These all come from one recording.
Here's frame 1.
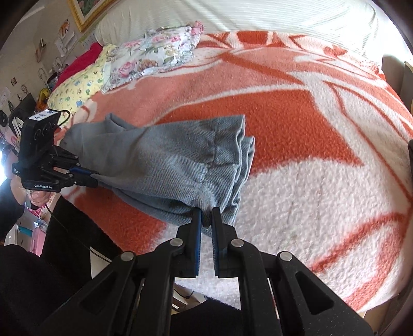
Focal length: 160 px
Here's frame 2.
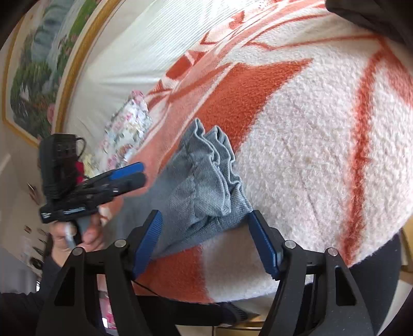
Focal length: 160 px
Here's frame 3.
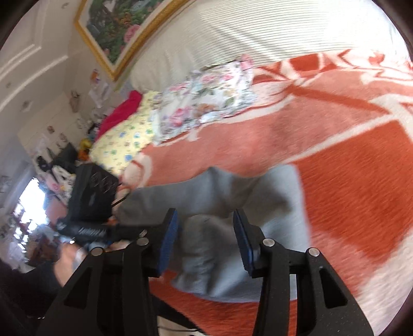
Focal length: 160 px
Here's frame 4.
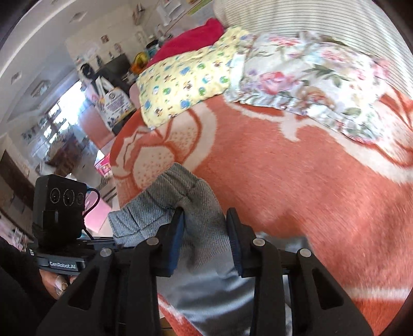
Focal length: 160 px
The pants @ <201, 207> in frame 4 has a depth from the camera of 12cm.
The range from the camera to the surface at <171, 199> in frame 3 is 30cm.
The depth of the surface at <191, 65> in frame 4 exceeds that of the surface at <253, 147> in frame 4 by 14cm.
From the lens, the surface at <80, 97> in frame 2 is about 55cm away.
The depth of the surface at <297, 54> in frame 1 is 32cm.
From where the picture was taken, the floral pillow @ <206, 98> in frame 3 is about 49cm away.
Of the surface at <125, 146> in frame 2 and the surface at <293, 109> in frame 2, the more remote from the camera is the surface at <125, 146> in frame 2.
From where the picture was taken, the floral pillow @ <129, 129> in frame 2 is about 58cm away.
